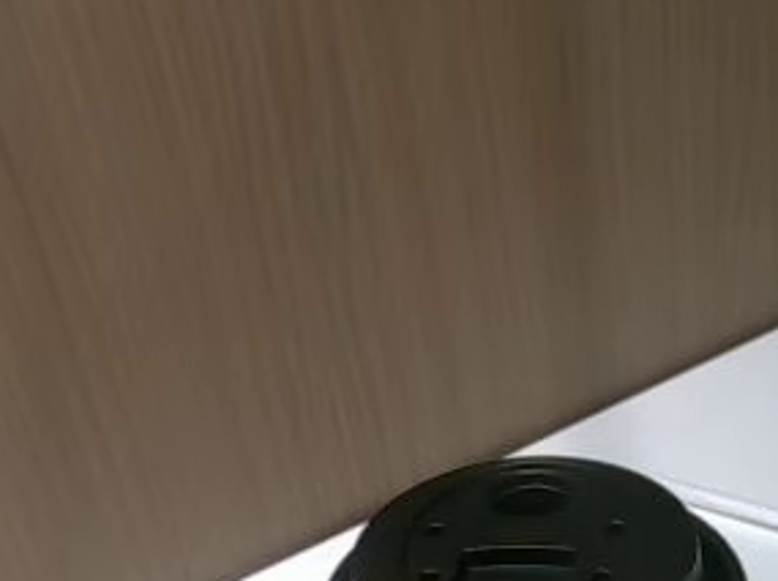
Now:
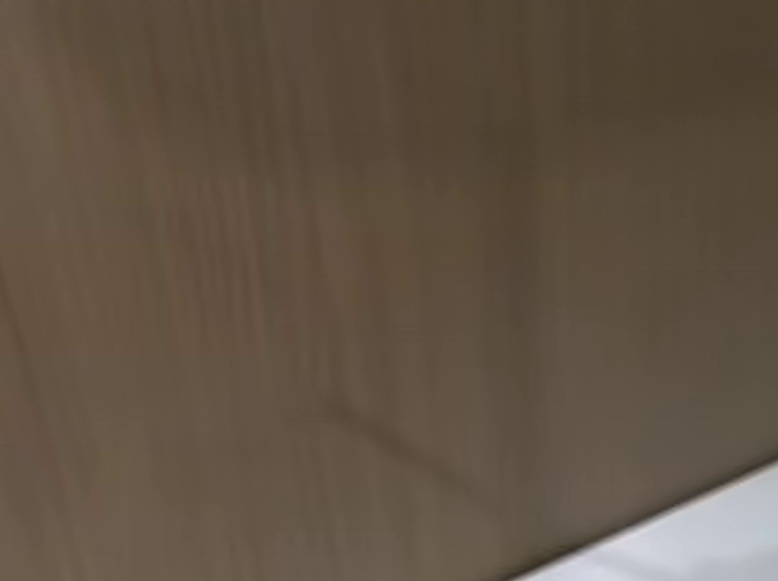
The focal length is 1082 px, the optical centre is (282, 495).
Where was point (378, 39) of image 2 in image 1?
out of view
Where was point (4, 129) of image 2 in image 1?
out of view
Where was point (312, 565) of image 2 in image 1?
[350, 417]
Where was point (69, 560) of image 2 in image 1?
[88, 415]
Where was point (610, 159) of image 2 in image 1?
out of view
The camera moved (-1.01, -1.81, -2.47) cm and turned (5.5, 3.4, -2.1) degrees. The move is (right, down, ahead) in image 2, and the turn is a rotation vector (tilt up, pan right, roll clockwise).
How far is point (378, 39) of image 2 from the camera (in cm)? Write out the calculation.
In image 1: out of view, so can't triangulate
Estimated depth ≈ 36.2 cm
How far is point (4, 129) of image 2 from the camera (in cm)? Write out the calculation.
In image 1: out of view, so can't triangulate
Estimated depth ≈ 31.8 cm
